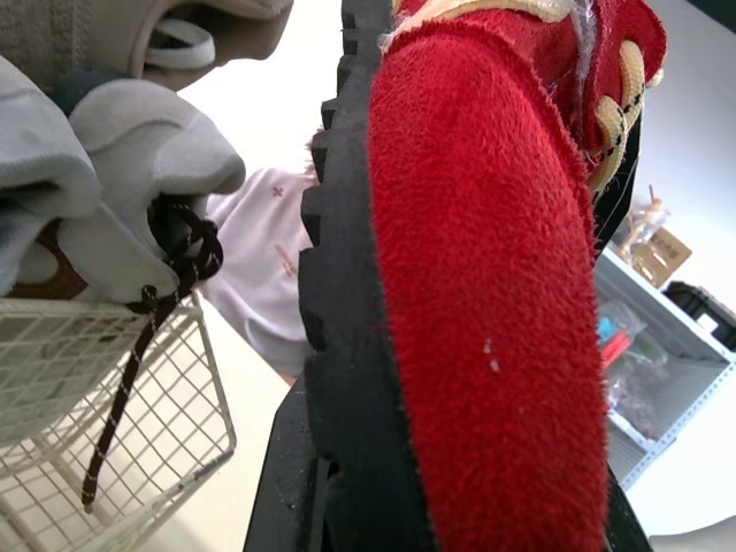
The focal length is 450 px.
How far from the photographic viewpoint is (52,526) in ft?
0.793

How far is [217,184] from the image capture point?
0.530 feet

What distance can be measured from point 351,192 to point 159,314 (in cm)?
13.8

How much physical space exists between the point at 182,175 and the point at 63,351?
0.284ft

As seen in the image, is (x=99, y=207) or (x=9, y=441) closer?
(x=99, y=207)

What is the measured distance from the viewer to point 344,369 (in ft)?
0.216

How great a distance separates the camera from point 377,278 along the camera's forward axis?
67 millimetres

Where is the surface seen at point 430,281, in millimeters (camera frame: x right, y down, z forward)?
(8, 1, 63)

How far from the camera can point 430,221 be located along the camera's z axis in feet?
0.213

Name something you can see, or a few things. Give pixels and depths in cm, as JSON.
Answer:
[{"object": "black sole", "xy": [344, 300], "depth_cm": 6.9}]

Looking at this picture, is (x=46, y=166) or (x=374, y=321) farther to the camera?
(x=46, y=166)

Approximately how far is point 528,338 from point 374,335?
0.069 feet

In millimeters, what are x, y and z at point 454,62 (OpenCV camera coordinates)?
(12, -30, 63)

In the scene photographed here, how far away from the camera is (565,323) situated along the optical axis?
0.204ft

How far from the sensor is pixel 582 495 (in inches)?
2.24

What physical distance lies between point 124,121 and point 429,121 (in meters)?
0.121

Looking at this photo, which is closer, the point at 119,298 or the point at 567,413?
the point at 567,413

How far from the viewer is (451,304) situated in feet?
0.203
